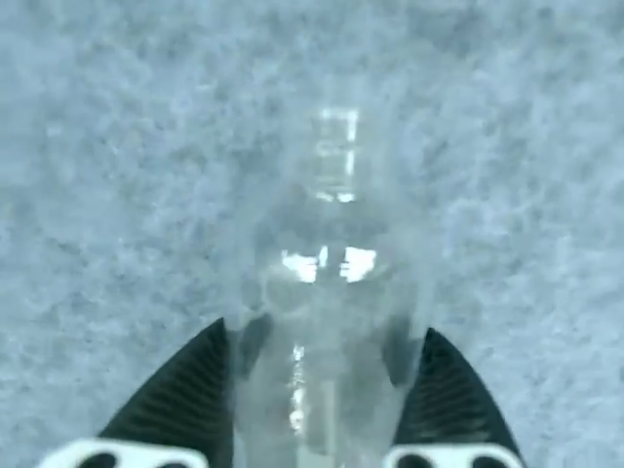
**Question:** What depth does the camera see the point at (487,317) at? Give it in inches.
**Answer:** About 4.3 in from the camera.

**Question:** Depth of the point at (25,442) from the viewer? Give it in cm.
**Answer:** That's 14.2 cm.

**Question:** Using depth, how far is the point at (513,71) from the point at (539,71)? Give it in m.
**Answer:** Estimated: 0.005 m.

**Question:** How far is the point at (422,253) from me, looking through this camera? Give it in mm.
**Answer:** It's roughly 98 mm from the lens.

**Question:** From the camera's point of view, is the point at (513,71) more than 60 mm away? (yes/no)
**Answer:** Yes.

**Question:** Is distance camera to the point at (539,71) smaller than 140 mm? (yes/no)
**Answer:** Yes.

